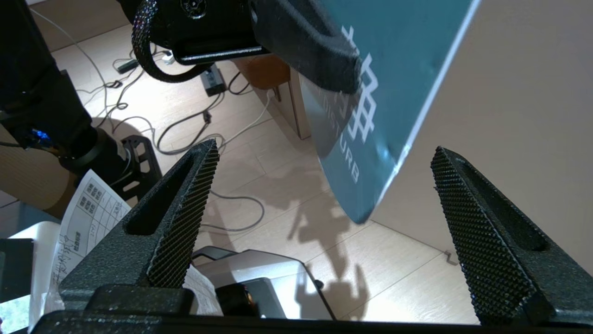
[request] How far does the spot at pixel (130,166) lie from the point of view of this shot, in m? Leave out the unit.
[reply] 0.511
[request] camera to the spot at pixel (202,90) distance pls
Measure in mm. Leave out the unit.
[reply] 1544
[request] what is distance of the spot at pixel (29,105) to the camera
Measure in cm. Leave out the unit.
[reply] 36.1
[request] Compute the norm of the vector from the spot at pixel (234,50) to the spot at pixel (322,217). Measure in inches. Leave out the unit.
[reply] 37.4
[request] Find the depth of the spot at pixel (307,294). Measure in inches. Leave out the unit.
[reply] 26.8
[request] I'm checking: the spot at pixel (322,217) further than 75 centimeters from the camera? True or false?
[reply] True.
